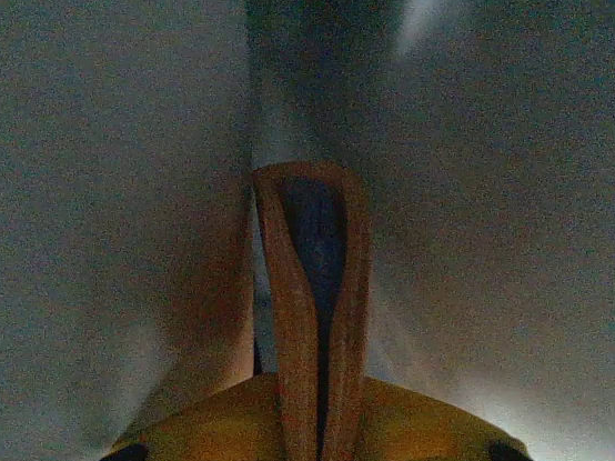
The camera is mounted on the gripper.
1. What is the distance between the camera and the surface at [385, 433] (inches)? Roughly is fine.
3 inches
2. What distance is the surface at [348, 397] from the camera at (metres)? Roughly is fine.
0.06 metres
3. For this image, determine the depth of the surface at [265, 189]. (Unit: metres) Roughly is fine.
0.08 metres
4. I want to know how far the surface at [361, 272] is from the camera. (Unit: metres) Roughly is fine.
0.07 metres
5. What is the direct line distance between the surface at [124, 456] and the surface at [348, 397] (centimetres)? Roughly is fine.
3 centimetres
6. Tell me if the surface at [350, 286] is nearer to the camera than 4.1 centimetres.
no
